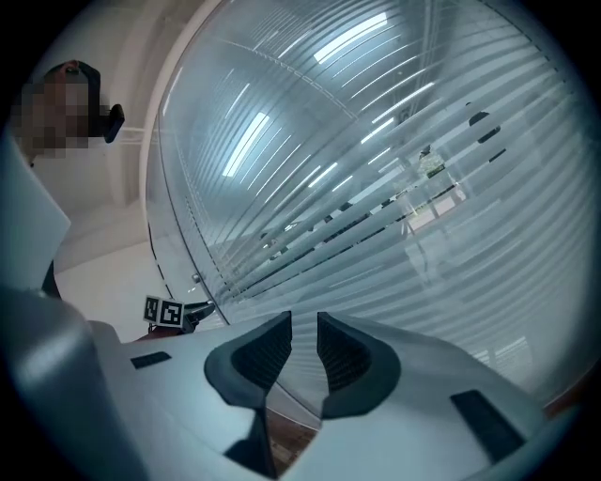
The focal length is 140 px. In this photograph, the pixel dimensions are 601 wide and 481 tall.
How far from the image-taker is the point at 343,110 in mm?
133

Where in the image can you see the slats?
[394, 189]
